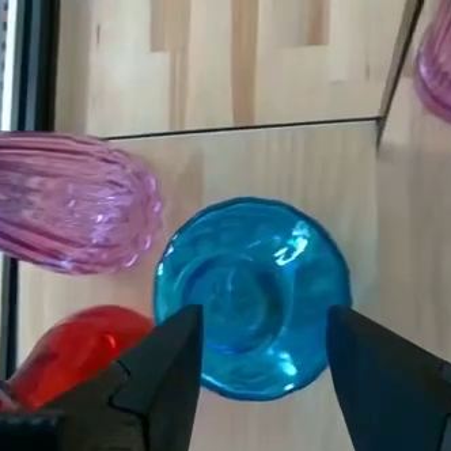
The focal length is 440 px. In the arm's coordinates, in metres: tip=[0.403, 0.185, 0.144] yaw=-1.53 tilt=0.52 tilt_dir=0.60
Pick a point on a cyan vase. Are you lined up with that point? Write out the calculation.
Cyan vase: at (254, 298)
Where the gripper would land: (285, 318)
Gap right in the image ≈ -0.009 m
Gap up in the image ≈ 0.006 m
Image right, in the arm's axes = (cos(yaw), sin(yaw)) = (cos(-1.53), sin(-1.53)) = (0.041, -0.999)
Image up, in the arm's axes = (-sin(yaw), cos(yaw)) = (0.999, 0.041)
Move = gap right × image right + gap up × image up = -0.009 × (0.041, -0.999) + 0.006 × (0.999, 0.041) = (0.006, 0.009) m
Goal = tip + move = (0.403, 0.185) + (0.006, 0.009) = (0.409, 0.194) m
Distance to move = √(0.006² + 0.009²) = 0.011 m
Lined up (within 0.02 m)? 0.011 < 0.02, so yes
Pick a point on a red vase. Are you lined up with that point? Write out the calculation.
Red vase: at (72, 352)
Where the gripper would land: (285, 318)
Gap right in the image ≈ -0.092 m
Gap up in the image ≈ -0.017 m
Image right, in the arm's axes = (cos(yaw), sin(yaw)) = (cos(-1.53), sin(-1.53)) = (0.041, -0.999)
Image up, in the arm's axes = (-sin(yaw), cos(yaw)) = (0.999, 0.041)
Move = gap right × image right + gap up × image up = -0.092 × (0.041, -0.999) + (-0.017) × (0.999, 0.041) = (-0.021, 0.091) m
Goal = tip + move = (0.403, 0.185) + (-0.021, 0.091) = (0.382, 0.276) m
Distance to move = √((-0.021)² + 0.091²) = 0.093 m
Lined up (within 0.02 m)? 0.093 ≥ 0.02, so no
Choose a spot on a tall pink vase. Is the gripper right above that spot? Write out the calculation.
Tall pink vase: at (53, 204)
Where the gripper would land: (285, 318)
Gap right in the image ≈ -0.091 m
Gap up in the image ≈ 0.041 m
Image right, in the arm's axes = (cos(yaw), sin(yaw)) = (cos(-1.53), sin(-1.53)) = (0.041, -0.999)
Image up, in the arm's axes = (-sin(yaw), cos(yaw)) = (0.999, 0.041)
Move = gap right × image right + gap up × image up = -0.091 × (0.041, -0.999) + 0.041 × (0.999, 0.041) = (0.037, 0.093) m
Goal = tip + move = (0.403, 0.185) + (0.037, 0.093) = (0.440, 0.278) m
Distance to move = √(0.037² + 0.093²) = 0.100 m
Lined up (within 0.02 m)? 0.100 ≥ 0.02, so no
